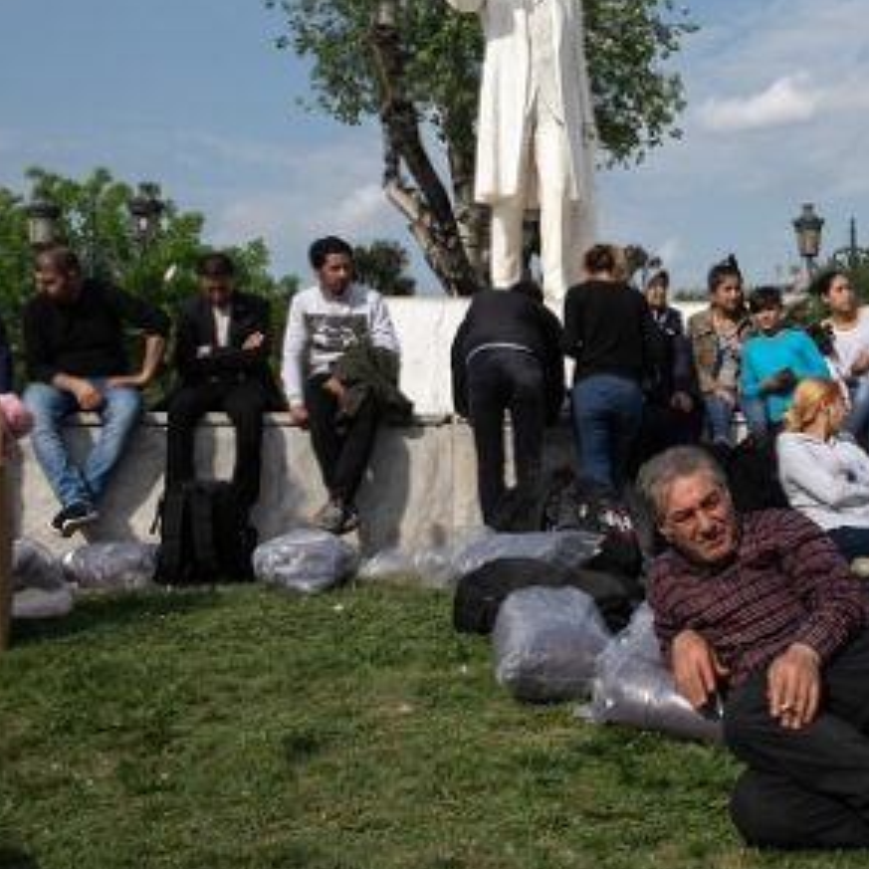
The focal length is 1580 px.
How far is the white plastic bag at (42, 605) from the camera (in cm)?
687.1
